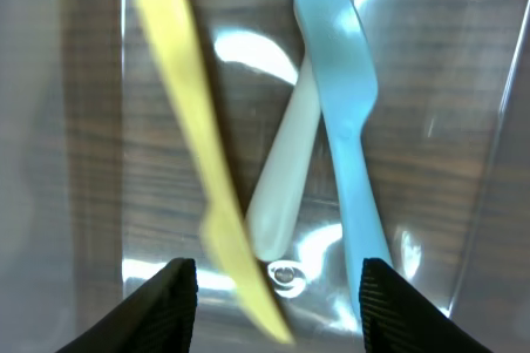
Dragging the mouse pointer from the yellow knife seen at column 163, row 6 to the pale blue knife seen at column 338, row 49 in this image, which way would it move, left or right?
Right
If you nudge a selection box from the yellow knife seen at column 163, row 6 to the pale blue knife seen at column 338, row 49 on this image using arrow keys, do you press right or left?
Right
